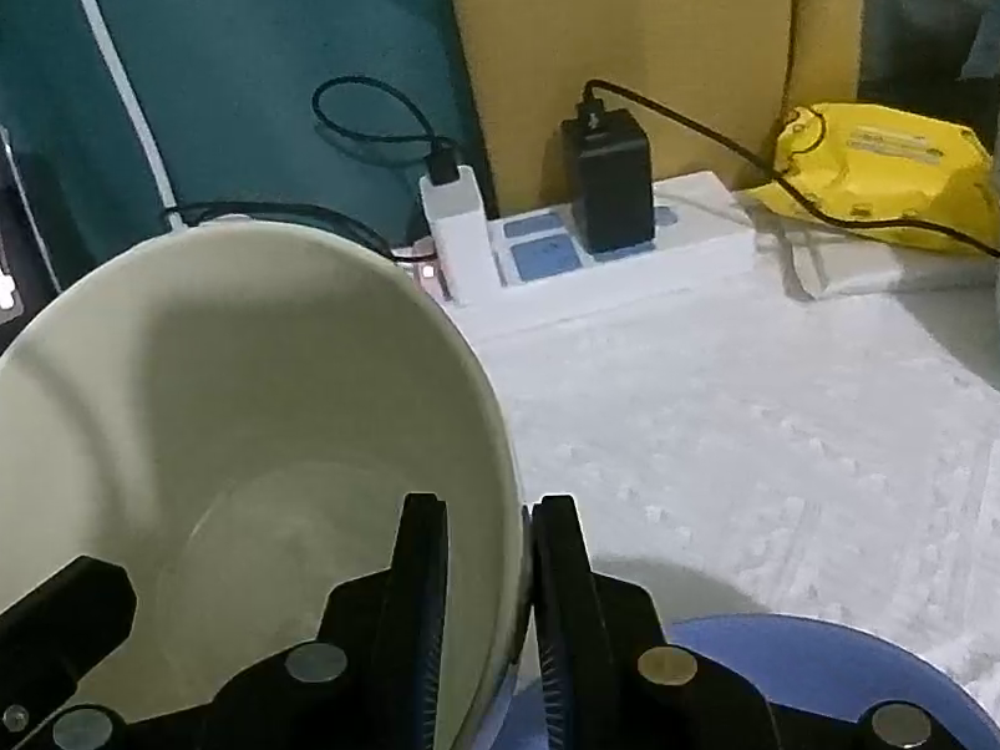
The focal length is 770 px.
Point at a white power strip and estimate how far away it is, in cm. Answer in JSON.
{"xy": [517, 272], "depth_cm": 40.6}
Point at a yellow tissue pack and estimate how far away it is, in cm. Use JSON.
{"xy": [863, 160], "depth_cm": 36.4}
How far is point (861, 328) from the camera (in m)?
0.362
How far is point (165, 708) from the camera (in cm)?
14.1
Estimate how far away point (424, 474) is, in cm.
15.5
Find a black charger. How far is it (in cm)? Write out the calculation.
Pixel: (607, 153)
Edges: (567, 176), (650, 164)
Apparent span = sqrt((650 - 567)^2 + (176 - 164)^2) = 84 px
Actual span ≈ 4.3 cm
Depth = focal length * actual span / apparent span = 770 * 4.3 / 84 = 39.4 cm
